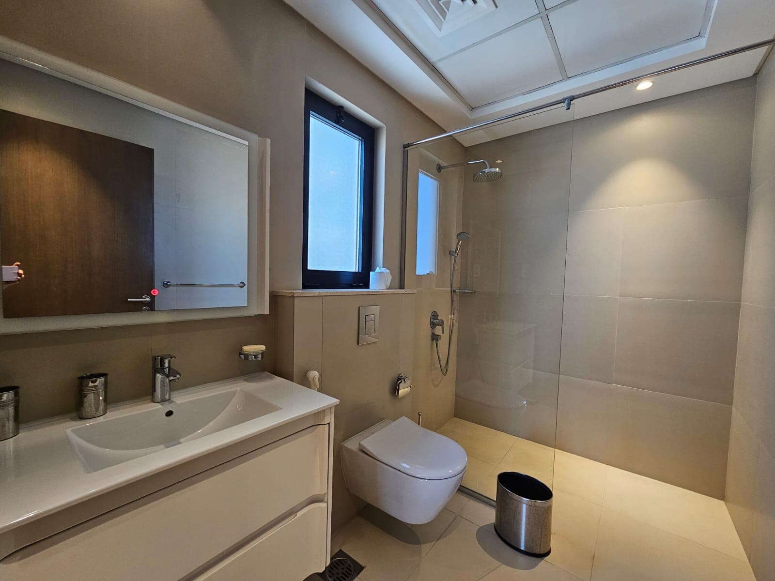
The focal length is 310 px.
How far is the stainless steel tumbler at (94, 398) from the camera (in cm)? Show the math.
Edge pixels: (92, 373), (91, 419)
Physical size ≈ 12.9 cm
Size in pixels = √((92 − 91)² + (419 − 373)²) = 46 px
Distance = focal length × physical size ÷ size in pixels = 310 × 12.9 ÷ 46 = 86.9 cm
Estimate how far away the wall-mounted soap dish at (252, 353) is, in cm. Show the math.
Edge pixels: (238, 352), (265, 352)
Physical size ≈ 10.1 cm
Size in pixels = 265 − 238 = 27 px
Distance = focal length × physical size ÷ size in pixels = 310 × 10.1 ÷ 27 = 116.0 cm
